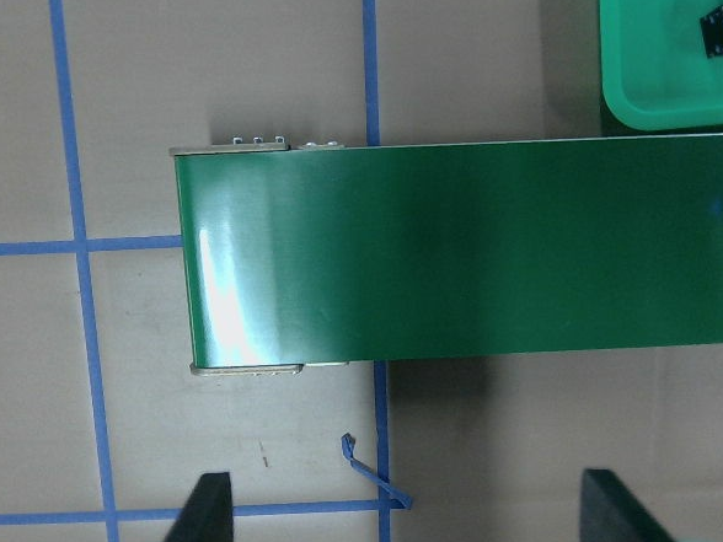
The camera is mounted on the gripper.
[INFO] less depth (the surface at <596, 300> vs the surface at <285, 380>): surface at <596, 300>
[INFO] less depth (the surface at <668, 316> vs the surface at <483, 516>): surface at <668, 316>
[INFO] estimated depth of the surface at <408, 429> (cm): 49
